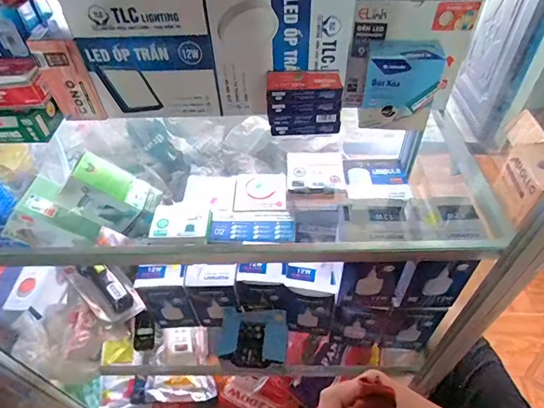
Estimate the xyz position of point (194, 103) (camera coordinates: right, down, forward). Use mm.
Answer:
(-118, -154, 569)

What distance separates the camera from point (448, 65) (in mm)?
518

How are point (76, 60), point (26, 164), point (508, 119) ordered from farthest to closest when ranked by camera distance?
point (508, 119)
point (26, 164)
point (76, 60)

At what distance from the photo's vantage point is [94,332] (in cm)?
66.2

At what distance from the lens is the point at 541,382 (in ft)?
3.31

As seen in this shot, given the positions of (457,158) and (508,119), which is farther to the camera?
(508,119)

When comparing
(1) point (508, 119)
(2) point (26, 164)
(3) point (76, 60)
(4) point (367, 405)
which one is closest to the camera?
(4) point (367, 405)

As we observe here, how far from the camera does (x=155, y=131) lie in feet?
4.37

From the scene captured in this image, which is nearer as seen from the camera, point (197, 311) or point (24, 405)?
point (197, 311)

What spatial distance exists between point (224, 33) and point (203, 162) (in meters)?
0.94

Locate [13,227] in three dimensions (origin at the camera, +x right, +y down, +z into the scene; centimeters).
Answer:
(-51.0, 4.5, 73.1)

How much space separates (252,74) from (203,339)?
67.7 centimetres

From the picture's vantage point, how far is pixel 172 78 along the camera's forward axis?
539 mm

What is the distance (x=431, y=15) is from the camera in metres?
0.47

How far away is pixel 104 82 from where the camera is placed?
1.771 ft

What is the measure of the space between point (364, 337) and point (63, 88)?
64.6 centimetres

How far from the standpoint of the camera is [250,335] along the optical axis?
66.7cm

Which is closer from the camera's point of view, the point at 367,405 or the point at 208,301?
the point at 367,405

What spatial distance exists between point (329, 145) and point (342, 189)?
0.79m

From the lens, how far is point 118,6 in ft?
1.52

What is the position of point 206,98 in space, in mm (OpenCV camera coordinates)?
(-100, -160, 563)

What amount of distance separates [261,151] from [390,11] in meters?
0.96

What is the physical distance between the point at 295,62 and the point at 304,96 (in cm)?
5.6
